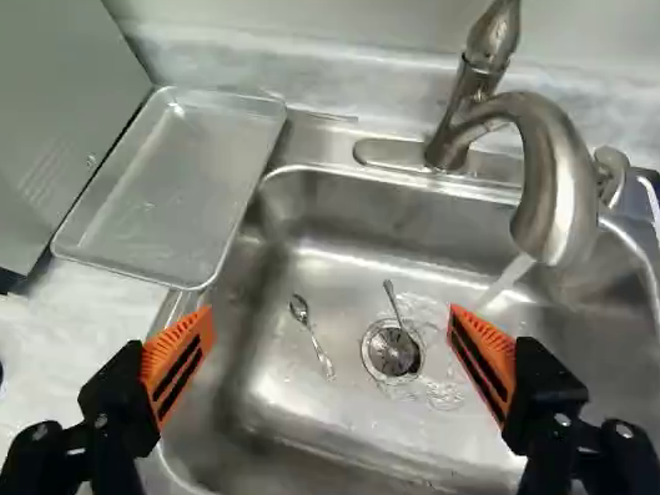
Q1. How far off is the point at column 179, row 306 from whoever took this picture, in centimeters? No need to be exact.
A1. 35 cm

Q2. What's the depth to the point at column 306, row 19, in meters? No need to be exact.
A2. 0.39 m

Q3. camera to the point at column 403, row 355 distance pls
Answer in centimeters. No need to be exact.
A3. 52 cm

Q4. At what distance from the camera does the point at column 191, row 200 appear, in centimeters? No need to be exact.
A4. 41 cm

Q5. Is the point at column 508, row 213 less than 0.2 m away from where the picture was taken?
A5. no

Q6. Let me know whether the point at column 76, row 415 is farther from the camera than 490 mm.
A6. no

